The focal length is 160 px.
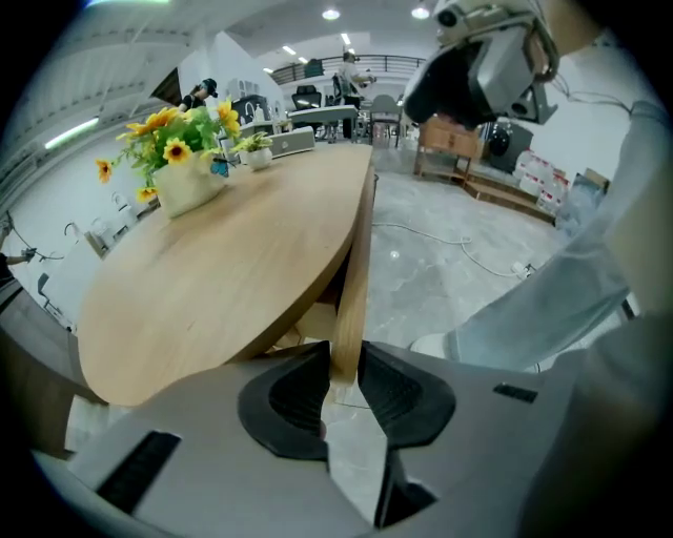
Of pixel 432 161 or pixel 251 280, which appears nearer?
pixel 251 280

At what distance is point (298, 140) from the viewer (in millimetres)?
446

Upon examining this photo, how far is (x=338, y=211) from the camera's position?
12.5 centimetres

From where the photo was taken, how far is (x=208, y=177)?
0.18 metres

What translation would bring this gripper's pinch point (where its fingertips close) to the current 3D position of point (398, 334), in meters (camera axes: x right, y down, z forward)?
(0.179, 0.178, 0.379)

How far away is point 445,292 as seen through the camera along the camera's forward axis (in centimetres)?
58.7

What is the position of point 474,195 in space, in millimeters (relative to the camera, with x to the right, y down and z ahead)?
(1430, -753, 1328)

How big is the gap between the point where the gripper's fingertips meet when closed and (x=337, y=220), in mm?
89

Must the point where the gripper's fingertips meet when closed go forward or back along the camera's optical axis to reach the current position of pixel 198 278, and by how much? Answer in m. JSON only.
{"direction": "back", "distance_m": 0.030}

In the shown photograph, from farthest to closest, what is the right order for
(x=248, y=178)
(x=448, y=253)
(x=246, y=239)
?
(x=448, y=253) > (x=248, y=178) > (x=246, y=239)

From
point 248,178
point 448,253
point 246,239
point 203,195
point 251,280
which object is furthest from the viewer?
point 448,253

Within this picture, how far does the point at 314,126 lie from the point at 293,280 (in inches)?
113.44

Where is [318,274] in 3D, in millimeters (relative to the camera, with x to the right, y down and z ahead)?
(-12, 5, 79)

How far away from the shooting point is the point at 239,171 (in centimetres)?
34.1

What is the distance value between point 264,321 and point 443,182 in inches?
91.53

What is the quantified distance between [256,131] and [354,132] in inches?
50.29

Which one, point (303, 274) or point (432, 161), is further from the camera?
point (432, 161)

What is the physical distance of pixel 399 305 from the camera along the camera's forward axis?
0.57m

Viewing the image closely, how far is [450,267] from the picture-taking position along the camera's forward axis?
0.68 meters

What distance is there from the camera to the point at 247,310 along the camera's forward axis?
0.07m

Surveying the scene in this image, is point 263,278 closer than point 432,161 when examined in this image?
Yes

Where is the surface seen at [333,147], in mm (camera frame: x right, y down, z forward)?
(-32, -466, 538)

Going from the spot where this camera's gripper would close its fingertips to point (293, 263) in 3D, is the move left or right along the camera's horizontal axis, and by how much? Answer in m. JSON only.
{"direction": "left", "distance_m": 0.034}

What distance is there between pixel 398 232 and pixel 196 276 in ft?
3.10

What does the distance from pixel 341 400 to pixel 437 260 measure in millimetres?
726

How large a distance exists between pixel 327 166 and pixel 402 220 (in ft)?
2.83

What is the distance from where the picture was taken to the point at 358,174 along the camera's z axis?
0.21 metres
